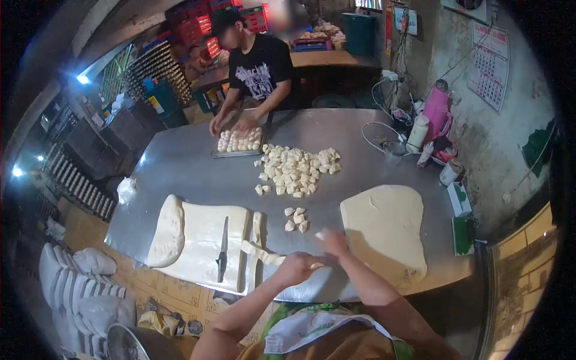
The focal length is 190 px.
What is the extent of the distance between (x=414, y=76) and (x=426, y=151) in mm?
608

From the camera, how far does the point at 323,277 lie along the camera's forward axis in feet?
2.021

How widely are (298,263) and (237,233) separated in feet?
1.338

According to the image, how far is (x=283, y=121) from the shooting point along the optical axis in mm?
1332

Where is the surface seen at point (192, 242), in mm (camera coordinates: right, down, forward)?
(-428, 284, 767)

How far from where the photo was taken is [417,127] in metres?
0.760

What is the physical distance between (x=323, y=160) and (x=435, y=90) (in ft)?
2.915

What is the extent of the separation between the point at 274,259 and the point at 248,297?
283 millimetres

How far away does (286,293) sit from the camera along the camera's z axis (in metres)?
0.621

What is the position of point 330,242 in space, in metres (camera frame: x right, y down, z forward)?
(0.155, 0.192, 0.557)

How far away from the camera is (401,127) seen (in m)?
1.005

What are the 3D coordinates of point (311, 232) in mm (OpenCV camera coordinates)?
(117, 204, 734)

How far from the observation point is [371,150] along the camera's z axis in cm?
100.9

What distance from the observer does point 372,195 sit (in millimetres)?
729

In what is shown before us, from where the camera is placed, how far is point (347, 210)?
742 millimetres

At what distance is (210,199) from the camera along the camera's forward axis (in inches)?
37.03

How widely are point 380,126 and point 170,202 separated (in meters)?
1.362
